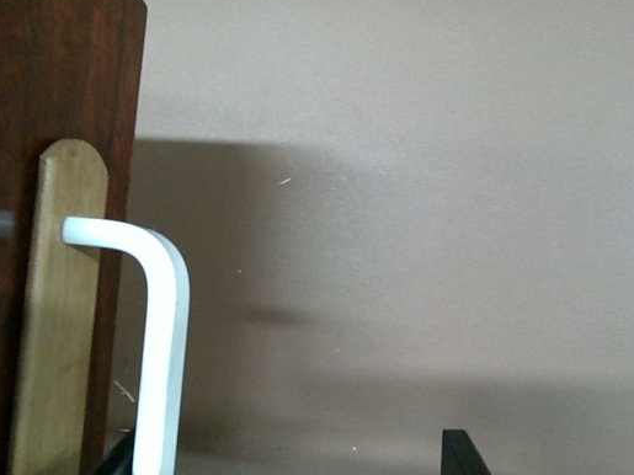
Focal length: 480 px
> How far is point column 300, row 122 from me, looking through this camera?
27.0 centimeters
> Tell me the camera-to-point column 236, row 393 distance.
26.3 centimeters
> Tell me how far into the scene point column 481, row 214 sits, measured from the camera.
25.4 centimeters
